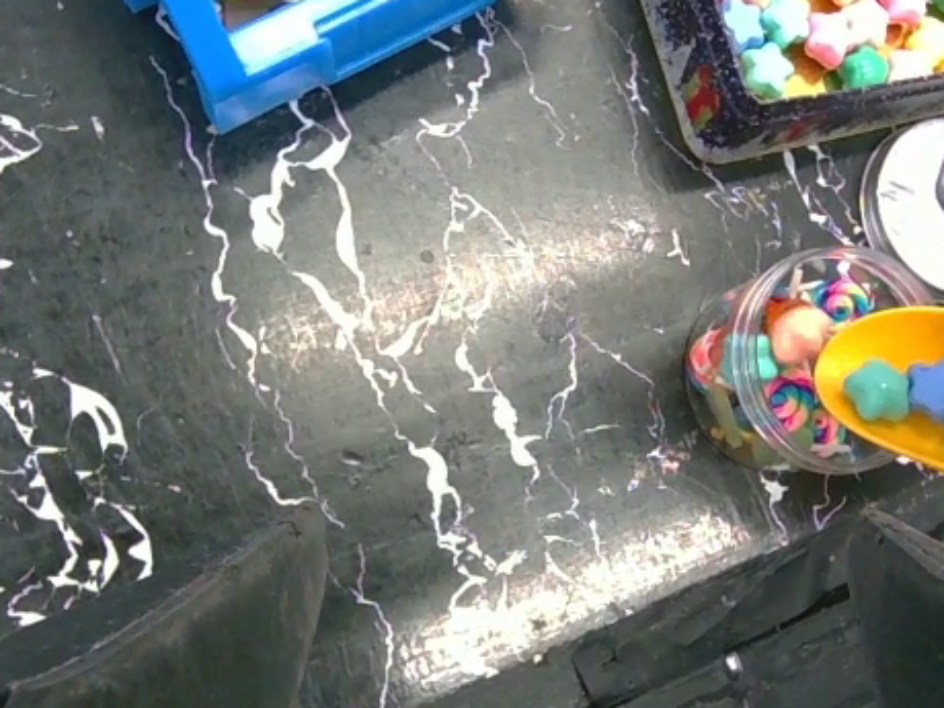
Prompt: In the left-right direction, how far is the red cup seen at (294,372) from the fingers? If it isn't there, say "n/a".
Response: n/a

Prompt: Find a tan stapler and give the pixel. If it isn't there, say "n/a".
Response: n/a

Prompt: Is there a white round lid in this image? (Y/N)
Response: Y

